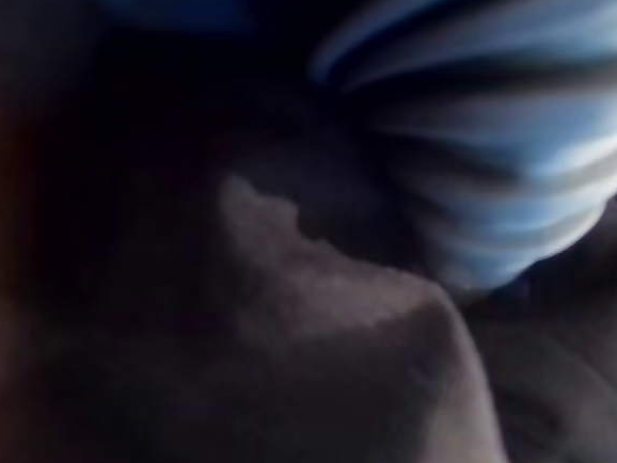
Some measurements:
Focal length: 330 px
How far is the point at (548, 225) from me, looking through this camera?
66 mm.
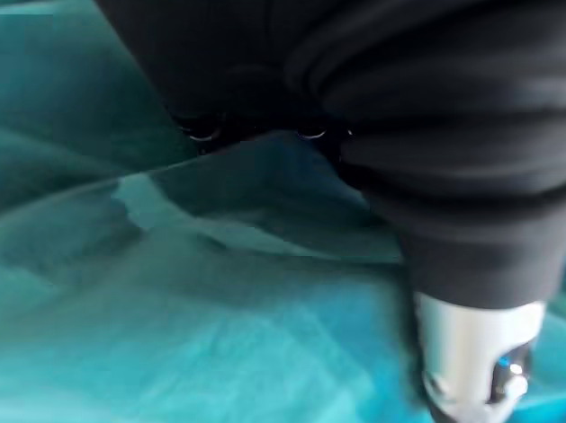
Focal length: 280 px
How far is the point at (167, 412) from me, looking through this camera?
78 mm.
